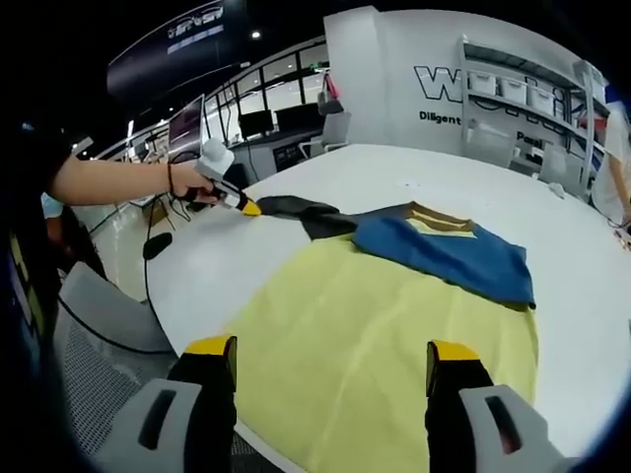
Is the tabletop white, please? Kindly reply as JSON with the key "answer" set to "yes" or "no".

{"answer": "yes"}

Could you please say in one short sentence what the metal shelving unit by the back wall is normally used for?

It is normally used for storing and organising things.

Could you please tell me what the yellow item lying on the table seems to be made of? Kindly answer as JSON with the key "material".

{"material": "fabric"}

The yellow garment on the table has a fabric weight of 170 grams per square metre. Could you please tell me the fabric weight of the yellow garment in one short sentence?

The yellow garment's fabric weight is 170 grams per square metre.

Estimate the extra distance from the camera to point (398, 139) compared with the shirt @ (375, 345). Use cm. Reply in plain English.

Point (398, 139) is farther by 211.2 cm.

depth of the garment @ (434, 251)
Use cm. Reply in plain English.

That's 27.1 cm.

